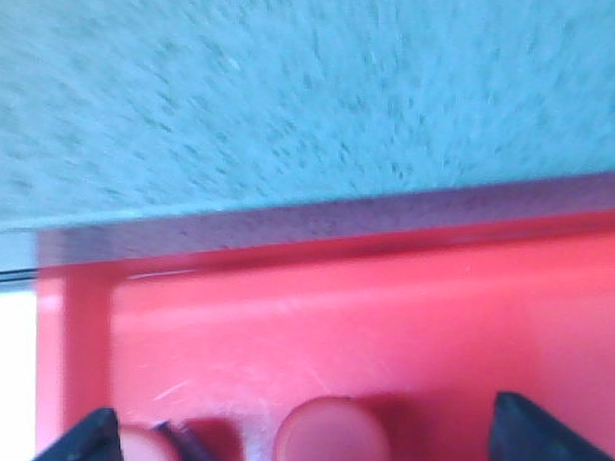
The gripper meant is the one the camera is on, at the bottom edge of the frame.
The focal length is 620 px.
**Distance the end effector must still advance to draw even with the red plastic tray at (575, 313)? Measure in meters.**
Roughly 0.159 m.

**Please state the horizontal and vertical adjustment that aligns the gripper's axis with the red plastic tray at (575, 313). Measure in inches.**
In gripper coordinates, pointing the fingers straight at the red plastic tray at (575, 313) calls for a shift of 4.7 in to the right and 1.6 in down.

